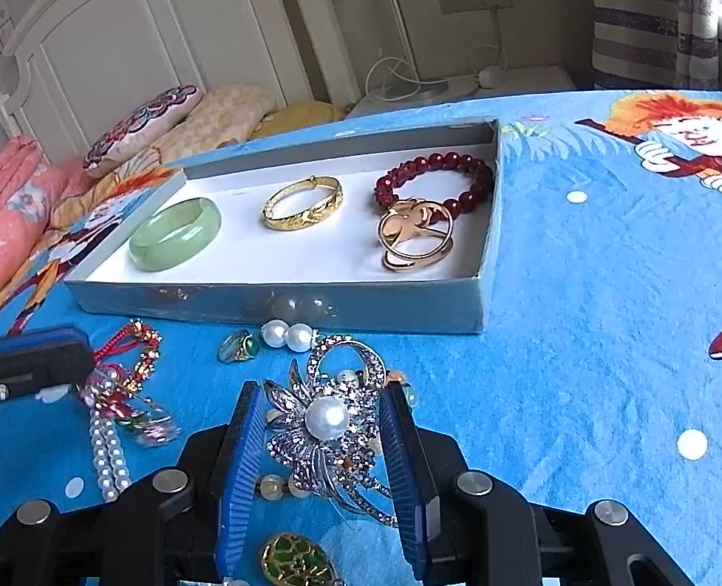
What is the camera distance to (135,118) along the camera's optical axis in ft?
3.136

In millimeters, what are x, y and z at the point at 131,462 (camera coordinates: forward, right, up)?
(187, -108, -82)

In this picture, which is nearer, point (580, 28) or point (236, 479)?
point (236, 479)

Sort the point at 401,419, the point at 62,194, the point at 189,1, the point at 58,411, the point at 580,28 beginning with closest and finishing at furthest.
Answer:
the point at 401,419 → the point at 58,411 → the point at 580,28 → the point at 189,1 → the point at 62,194

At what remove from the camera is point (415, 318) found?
0.648 feet

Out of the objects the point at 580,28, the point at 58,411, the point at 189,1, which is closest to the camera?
the point at 58,411

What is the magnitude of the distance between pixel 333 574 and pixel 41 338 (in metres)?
0.135

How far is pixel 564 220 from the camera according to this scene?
24.1 cm

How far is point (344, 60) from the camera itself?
3.434 feet

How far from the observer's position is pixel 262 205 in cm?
34.9

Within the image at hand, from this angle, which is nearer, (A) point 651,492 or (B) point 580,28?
(A) point 651,492

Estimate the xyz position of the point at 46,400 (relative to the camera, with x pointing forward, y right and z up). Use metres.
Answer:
(0.237, -0.201, -0.071)

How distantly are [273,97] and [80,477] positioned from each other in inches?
45.27

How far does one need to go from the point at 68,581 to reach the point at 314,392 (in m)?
0.077

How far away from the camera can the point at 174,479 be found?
76 mm

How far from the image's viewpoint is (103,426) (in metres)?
0.201

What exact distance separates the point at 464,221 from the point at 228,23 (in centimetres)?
111.6

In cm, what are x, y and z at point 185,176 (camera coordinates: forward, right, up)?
(40.4, -16.7, 11.2)

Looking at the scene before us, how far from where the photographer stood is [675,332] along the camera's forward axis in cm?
16.3

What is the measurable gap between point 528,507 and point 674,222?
21.9 cm

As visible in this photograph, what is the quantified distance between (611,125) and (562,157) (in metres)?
0.078

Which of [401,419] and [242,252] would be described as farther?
[242,252]

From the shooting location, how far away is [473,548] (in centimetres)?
6.8
